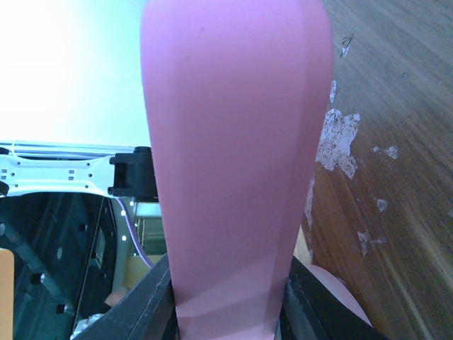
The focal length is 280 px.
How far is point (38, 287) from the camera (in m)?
2.961
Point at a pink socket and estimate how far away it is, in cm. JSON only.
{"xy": [234, 163], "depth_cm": 5.0}
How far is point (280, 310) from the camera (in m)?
0.081
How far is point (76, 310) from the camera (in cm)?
308.3
